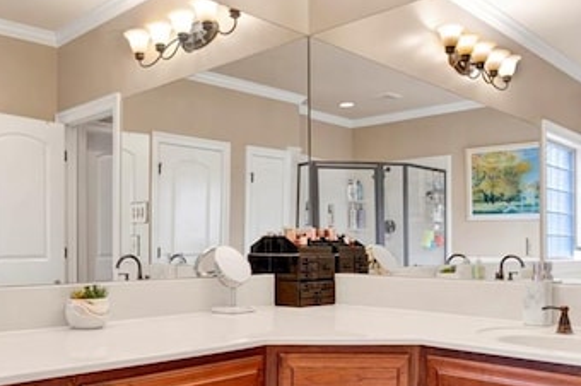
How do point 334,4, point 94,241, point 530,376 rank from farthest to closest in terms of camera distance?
point 334,4 → point 94,241 → point 530,376

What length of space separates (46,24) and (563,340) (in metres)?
1.83

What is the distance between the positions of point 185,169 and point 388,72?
0.94 meters

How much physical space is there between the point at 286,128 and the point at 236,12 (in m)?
0.53

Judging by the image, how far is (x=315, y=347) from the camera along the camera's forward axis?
1.75 meters

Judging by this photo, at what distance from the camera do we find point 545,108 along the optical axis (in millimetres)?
2281

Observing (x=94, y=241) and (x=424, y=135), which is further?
(x=424, y=135)

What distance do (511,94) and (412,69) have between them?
41cm

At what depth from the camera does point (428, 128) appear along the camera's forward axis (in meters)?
2.55

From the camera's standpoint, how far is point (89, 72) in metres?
2.01

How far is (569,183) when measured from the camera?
2205 millimetres

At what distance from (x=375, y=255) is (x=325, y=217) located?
27 cm

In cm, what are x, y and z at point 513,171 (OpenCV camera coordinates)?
(79, -7, 236)

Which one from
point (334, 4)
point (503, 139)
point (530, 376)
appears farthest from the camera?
point (334, 4)

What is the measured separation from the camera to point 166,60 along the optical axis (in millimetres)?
2353

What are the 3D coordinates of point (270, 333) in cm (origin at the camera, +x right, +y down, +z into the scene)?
(-6, 42, 179)

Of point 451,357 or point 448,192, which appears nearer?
point 451,357

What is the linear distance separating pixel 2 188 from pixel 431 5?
1.73 m

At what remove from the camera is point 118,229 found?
2.10 m

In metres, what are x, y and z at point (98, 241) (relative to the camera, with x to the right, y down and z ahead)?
(-0.65, 0.16, 2.01)

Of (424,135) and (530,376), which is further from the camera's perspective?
(424,135)

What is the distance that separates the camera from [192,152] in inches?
95.9

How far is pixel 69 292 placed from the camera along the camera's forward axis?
1.87 meters
